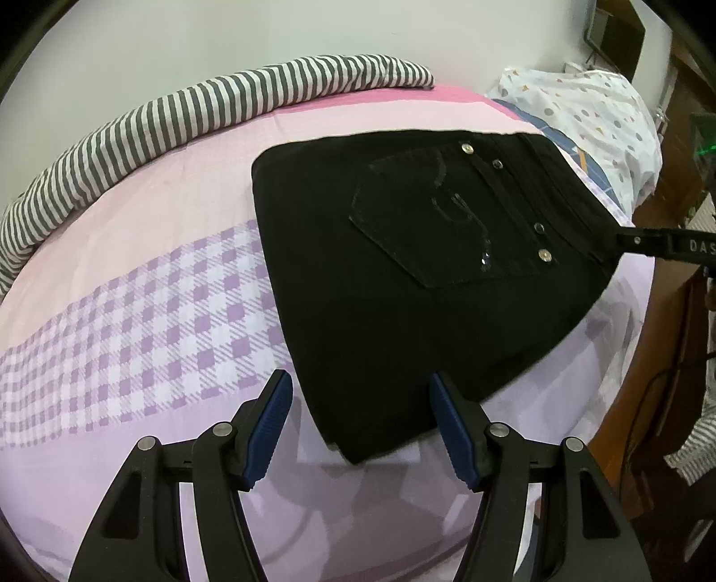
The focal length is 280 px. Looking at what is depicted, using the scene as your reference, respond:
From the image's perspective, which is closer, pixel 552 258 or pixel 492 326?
pixel 492 326

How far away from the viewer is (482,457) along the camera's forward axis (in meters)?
0.064

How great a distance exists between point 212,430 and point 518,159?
0.900 ft

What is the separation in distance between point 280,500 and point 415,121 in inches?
17.86

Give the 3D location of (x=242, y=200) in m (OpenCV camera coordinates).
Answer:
(-0.111, -0.096, 0.234)

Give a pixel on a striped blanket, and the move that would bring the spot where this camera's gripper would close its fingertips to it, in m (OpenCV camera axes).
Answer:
(179, 116), offset (-0.255, -0.298, 0.132)

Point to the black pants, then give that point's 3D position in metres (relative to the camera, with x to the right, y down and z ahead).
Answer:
(403, 277), at (0.025, -0.014, 0.153)

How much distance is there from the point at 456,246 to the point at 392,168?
0.078 meters

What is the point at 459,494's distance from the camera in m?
0.117

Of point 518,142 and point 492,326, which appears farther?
point 518,142

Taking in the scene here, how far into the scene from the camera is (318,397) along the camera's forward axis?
0.131m

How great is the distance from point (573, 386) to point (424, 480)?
0.123 metres

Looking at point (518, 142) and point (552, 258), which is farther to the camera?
point (518, 142)

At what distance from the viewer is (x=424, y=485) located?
0.396 feet

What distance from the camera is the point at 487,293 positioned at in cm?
15.1

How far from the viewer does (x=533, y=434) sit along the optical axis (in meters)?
0.128

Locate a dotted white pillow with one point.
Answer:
(595, 116)

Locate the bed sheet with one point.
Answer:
(134, 313)

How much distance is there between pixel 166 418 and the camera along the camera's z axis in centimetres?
13.4

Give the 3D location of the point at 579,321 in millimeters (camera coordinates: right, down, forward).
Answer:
(157, 14, 152)

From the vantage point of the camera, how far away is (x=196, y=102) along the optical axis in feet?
0.883
